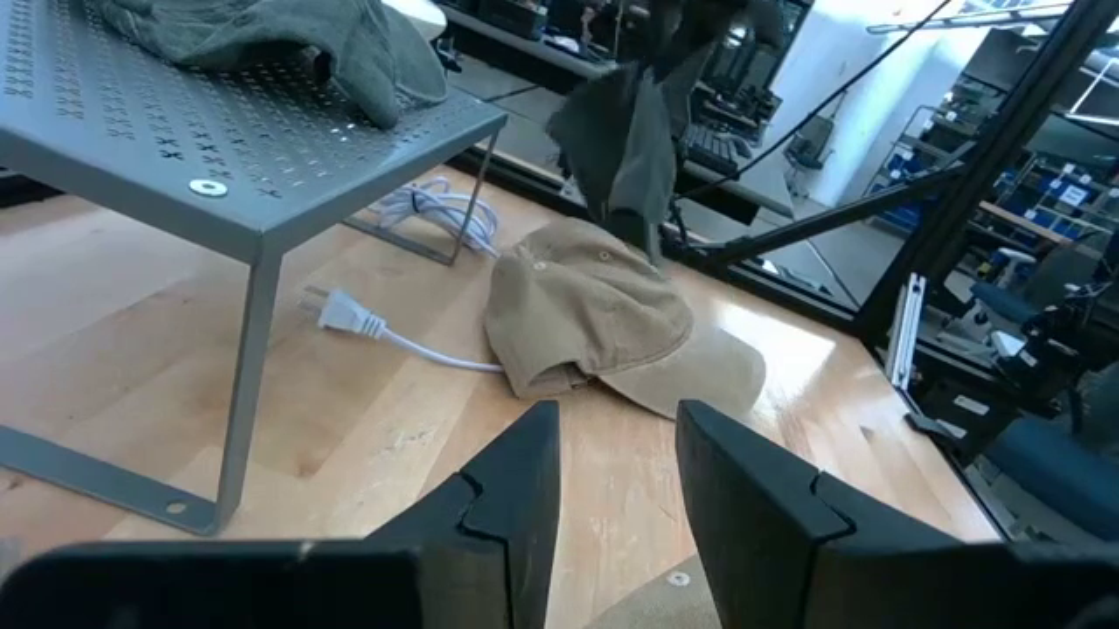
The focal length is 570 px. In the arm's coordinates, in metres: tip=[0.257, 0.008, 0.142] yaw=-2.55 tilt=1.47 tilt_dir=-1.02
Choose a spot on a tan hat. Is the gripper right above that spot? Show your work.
Tan hat: at (588, 315)
Spot straight below the gripper: below the picture
Error right in the picture ≈ 0.040 m
Error up in the picture ≈ 0.254 m
Picture right, in the arm's axes = (cos(yaw), sin(yaw)) = (cos(-2.55), sin(-2.55)) = (-0.830, -0.558)
Picture up, in the arm's axes = (-sin(yaw), cos(yaw)) = (0.558, -0.830)
Move = error right × picture right + error up × picture up = 0.040 × (-0.830, -0.558) + 0.254 × (0.558, -0.830) = (0.109, -0.233) m
Goal = tip + move = (0.257, 0.008) + (0.109, -0.233) = (0.366, -0.225) m
Distance to move = √(0.109² + (-0.233)²) = 0.257 m
Lined up (within 0.02 m)? 0.257 ≥ 0.02, so no
